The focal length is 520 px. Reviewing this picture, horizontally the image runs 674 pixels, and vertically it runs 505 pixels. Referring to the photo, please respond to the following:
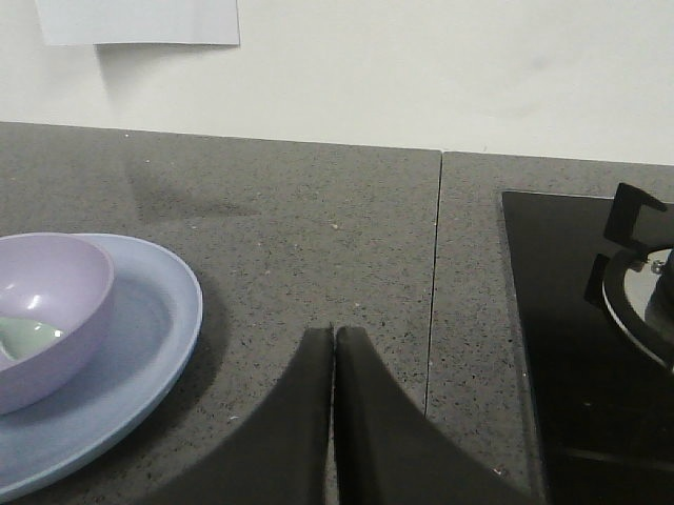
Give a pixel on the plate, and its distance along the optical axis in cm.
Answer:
[149,358], 31.6 cm

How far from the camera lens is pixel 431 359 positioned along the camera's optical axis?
0.328 metres

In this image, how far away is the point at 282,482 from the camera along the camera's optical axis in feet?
0.202

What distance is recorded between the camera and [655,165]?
567 mm

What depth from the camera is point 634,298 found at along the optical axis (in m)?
0.357

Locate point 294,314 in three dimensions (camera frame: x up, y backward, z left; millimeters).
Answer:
(-54, -363, 32)

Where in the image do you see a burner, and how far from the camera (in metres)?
(643, 304), 0.352 metres

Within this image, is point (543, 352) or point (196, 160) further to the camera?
point (196, 160)

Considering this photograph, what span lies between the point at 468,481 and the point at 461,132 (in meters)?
0.565

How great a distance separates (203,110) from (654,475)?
22.94 inches

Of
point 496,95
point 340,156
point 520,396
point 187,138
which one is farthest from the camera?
point 187,138

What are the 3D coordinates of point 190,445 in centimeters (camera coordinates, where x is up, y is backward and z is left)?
(-10.8, -27.1, 7.8)

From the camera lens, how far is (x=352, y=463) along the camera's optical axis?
73 mm

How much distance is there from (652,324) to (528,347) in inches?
3.19

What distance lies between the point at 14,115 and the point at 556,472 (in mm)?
781

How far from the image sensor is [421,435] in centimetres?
7.5

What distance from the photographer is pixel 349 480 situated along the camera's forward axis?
77mm

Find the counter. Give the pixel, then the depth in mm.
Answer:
(435, 274), 408 mm

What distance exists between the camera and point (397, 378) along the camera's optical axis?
1.030ft

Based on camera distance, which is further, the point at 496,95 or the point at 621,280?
the point at 496,95
